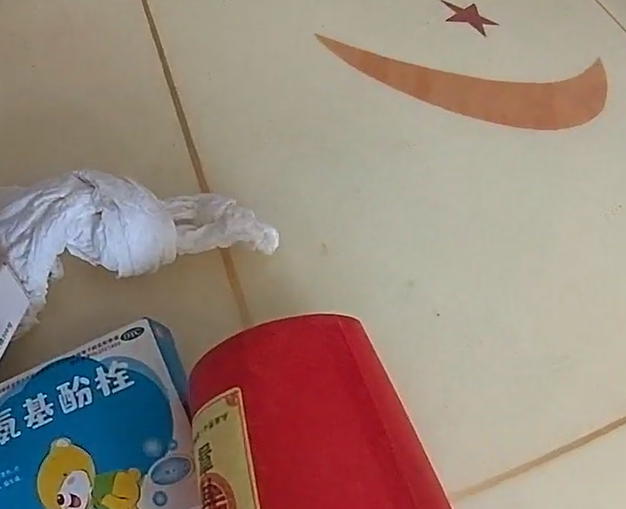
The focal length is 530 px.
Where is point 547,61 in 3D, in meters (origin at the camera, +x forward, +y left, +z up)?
(0.295, -0.147, 0.130)

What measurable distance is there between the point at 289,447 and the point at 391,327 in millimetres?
88

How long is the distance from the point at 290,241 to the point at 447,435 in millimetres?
91

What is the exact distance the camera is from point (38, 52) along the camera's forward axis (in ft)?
0.805

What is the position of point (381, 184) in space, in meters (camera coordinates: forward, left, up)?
(0.220, -0.029, 0.030)

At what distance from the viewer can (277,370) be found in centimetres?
11.9

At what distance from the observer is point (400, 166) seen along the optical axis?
0.227 meters

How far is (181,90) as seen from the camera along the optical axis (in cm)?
23.5

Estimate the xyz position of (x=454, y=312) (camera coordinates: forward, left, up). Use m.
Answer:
(0.195, -0.054, -0.020)

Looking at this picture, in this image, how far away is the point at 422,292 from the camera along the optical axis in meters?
0.197

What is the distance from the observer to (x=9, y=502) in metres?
0.120

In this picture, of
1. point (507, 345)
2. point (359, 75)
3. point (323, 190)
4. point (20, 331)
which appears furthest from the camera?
point (359, 75)

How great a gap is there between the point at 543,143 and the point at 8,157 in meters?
0.257

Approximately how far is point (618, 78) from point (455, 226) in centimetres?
21.3

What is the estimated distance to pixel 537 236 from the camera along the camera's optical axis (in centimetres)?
22.1

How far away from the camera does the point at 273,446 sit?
108 millimetres

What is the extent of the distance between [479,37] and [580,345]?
195 mm

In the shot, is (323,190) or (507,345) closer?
(507,345)

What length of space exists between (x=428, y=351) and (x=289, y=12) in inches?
7.99

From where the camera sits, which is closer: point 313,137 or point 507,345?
point 507,345

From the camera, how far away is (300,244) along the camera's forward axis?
20.0 centimetres

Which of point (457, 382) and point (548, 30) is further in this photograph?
point (548, 30)

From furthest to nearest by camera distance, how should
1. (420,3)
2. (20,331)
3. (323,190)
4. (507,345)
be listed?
(420,3), (323,190), (507,345), (20,331)
